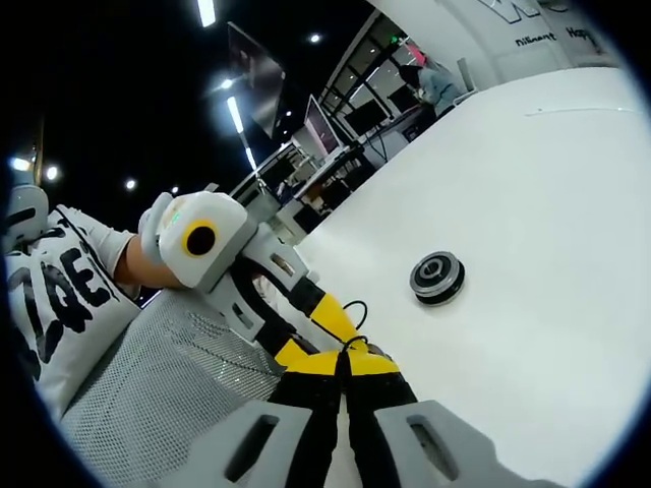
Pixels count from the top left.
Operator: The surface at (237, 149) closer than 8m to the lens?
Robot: yes
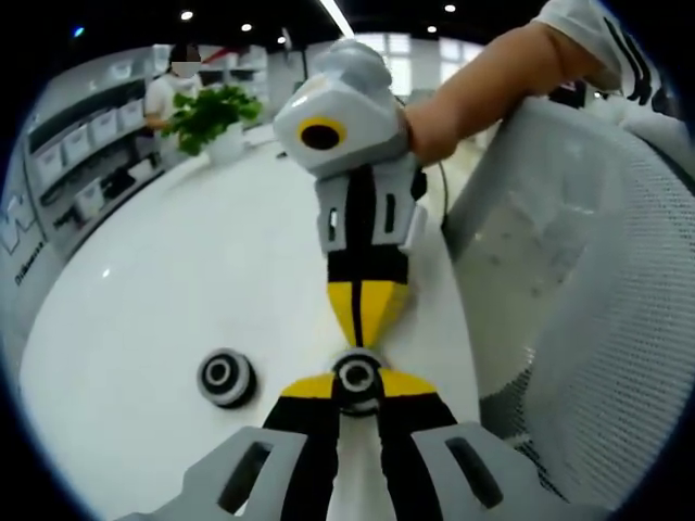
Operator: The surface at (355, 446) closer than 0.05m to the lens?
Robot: no
